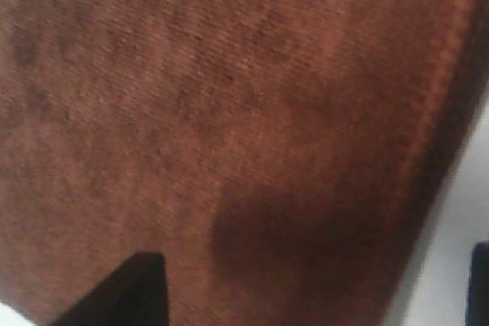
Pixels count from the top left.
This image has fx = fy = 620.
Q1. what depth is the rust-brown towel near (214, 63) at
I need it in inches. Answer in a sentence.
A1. The rust-brown towel near (214, 63) has a depth from the camera of 4.9 inches.

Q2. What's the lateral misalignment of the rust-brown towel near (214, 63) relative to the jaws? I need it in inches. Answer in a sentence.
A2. Seen from the wrist camera, the rust-brown towel near (214, 63) is offset from the fingertips by 0.8 inches left.

